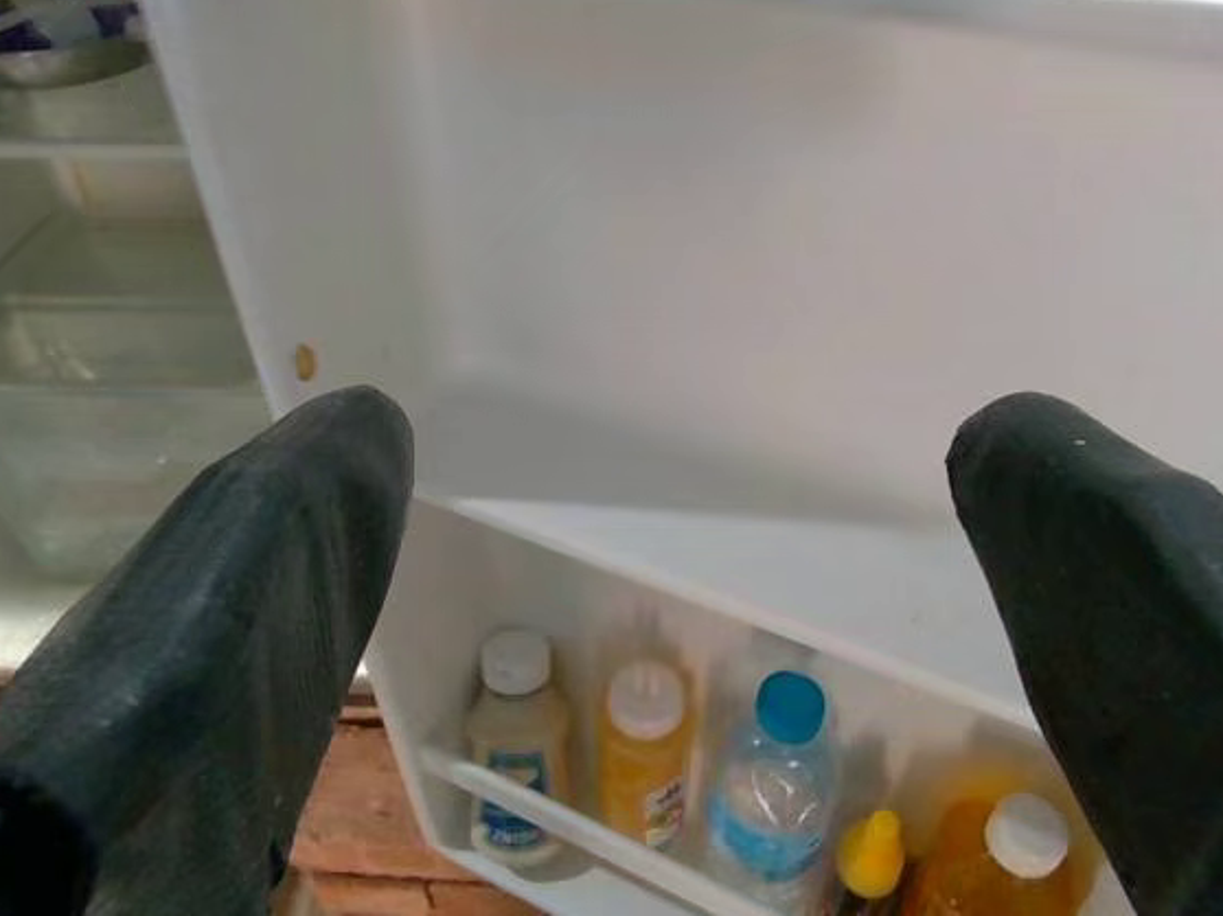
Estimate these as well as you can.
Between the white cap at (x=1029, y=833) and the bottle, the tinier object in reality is the white cap.
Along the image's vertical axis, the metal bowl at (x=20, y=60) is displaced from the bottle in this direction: up.
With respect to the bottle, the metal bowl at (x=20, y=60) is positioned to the left in the frame.
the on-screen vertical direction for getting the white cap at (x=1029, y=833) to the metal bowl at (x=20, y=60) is up
